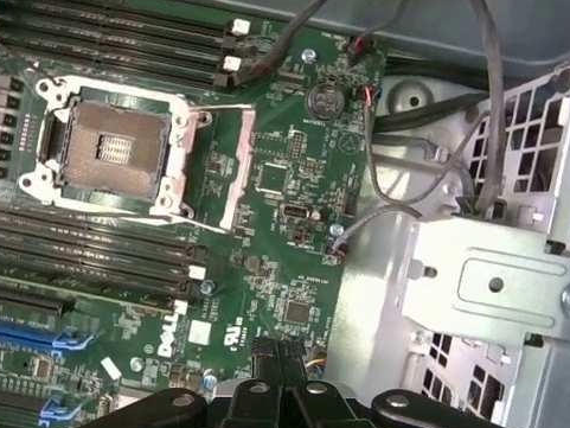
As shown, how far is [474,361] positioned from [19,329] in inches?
9.79

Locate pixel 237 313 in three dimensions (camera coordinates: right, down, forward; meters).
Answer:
(-0.028, 0.059, 0.274)

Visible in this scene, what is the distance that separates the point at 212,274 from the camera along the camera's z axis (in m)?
0.272

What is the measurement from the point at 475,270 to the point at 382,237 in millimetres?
95

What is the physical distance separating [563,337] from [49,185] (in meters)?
0.269

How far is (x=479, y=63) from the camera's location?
0.928 feet

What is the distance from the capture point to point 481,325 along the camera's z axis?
200 mm

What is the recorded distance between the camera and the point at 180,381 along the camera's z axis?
0.272m

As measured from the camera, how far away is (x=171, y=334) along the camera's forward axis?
271mm

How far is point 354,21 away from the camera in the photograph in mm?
257

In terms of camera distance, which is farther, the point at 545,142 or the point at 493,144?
the point at 545,142

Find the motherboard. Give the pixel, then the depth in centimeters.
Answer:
(275, 160), 27.2 centimeters

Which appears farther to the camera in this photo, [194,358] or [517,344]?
[194,358]

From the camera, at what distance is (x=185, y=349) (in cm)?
27.2

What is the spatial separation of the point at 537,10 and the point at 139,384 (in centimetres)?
28.2

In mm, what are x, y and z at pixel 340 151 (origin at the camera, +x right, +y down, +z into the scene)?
(32, -37, 275)

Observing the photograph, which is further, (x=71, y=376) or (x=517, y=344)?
(x=71, y=376)

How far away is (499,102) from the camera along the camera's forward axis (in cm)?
19.4
